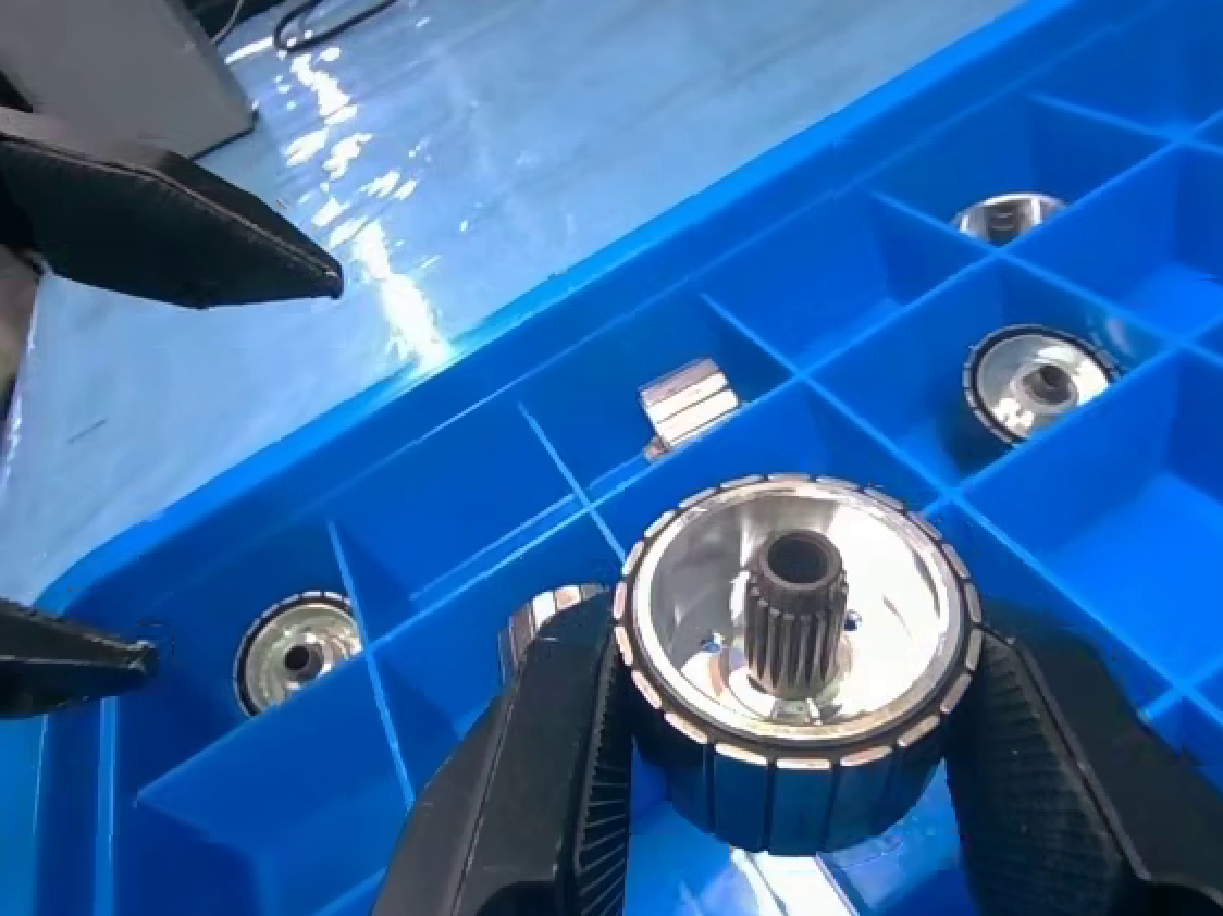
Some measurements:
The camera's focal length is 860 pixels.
* **the roller width (real):** 0.032 m
